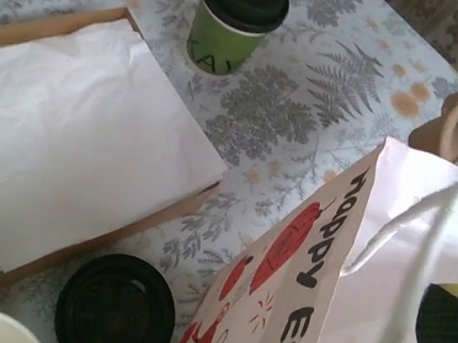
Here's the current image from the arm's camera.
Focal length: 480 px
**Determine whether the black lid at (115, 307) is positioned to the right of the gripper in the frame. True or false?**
false

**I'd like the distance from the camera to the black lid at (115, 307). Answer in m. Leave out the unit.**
0.371

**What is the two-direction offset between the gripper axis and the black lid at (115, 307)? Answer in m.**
0.058 left; 0.212 down

